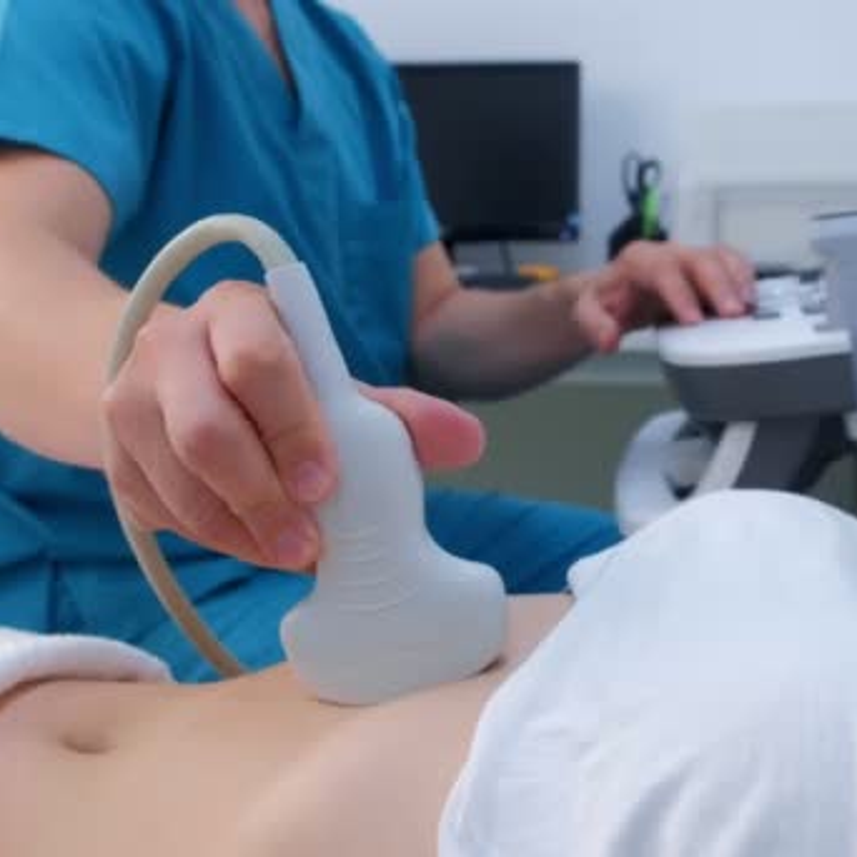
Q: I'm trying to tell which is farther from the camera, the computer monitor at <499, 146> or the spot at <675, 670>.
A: That would be the computer monitor at <499, 146>.
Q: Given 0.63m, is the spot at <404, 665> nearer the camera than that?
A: No
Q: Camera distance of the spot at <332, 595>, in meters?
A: 0.891m or so.
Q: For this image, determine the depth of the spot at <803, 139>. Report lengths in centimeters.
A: Estimated at 214.9cm.
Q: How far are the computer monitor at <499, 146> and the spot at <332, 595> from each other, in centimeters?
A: It's about 160.7cm.
